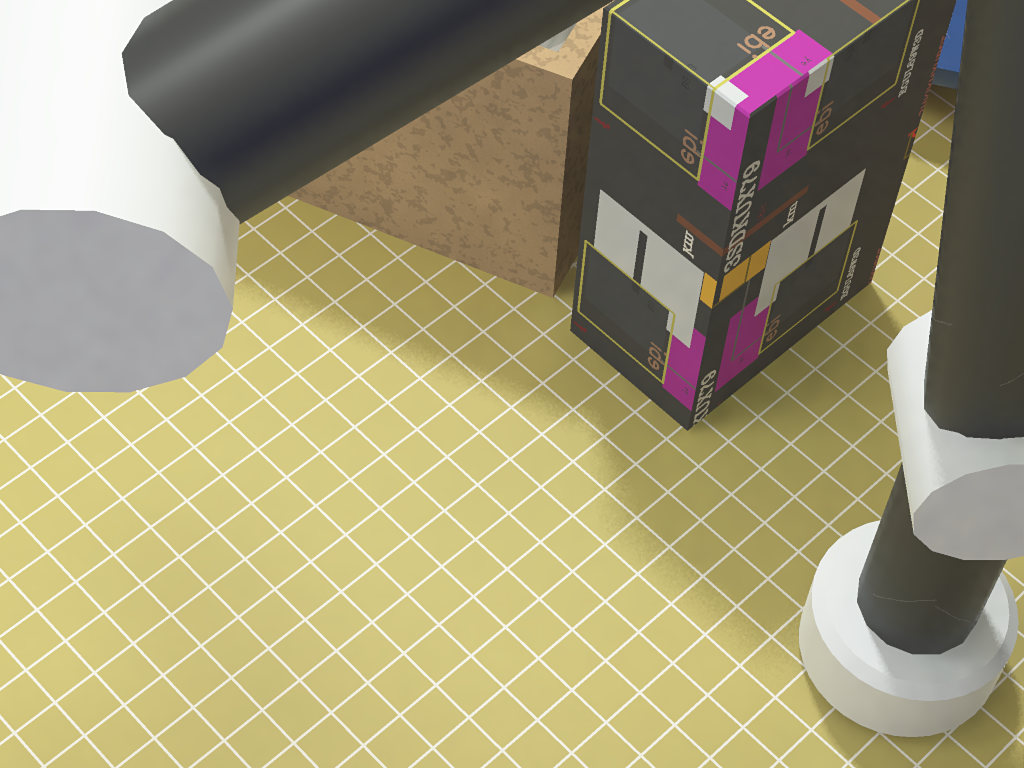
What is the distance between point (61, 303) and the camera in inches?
13.14

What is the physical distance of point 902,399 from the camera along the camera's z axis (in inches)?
22.11

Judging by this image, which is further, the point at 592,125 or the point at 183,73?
the point at 592,125

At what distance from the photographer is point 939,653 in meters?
0.633

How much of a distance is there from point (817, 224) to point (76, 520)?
11.01 inches

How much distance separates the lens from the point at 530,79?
0.666m

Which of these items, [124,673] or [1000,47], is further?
[124,673]

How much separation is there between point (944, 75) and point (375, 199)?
0.763 ft

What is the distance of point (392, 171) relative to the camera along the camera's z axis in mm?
738

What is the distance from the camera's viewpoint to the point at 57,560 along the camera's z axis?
0.681 meters

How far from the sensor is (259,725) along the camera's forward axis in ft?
2.126

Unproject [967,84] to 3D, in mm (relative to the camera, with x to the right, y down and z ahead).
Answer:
(102, -67, 439)

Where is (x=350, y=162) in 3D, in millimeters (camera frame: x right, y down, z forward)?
(-61, -84, 746)

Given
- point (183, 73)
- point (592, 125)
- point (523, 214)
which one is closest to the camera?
point (183, 73)

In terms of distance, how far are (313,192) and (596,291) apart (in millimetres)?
130

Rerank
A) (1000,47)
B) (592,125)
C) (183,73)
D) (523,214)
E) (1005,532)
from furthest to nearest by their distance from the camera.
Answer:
(523,214)
(592,125)
(1005,532)
(1000,47)
(183,73)

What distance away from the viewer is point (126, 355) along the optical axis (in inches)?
13.64

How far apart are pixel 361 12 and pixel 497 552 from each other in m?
0.382

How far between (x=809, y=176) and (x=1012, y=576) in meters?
0.163

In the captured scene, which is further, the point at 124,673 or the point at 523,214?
the point at 523,214

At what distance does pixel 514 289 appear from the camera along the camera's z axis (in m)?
0.757

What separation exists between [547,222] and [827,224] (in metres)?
0.103

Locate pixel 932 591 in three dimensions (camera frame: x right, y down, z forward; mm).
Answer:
(129, 64, 601)
